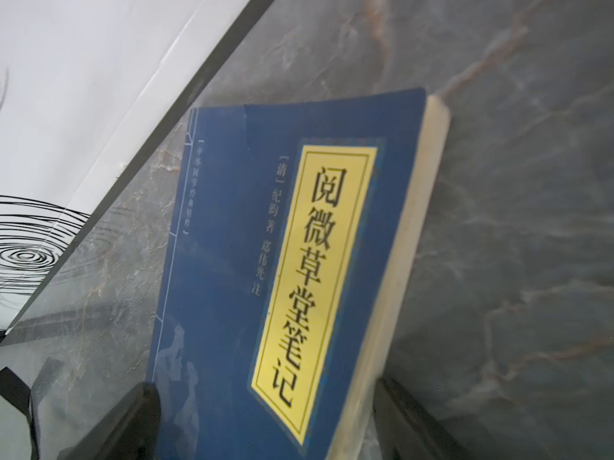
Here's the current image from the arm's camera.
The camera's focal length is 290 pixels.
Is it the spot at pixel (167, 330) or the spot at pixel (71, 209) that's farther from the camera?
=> spot at pixel (71, 209)
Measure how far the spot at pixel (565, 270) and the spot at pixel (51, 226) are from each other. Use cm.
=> 44.5
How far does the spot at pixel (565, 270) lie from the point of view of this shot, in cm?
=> 8.1
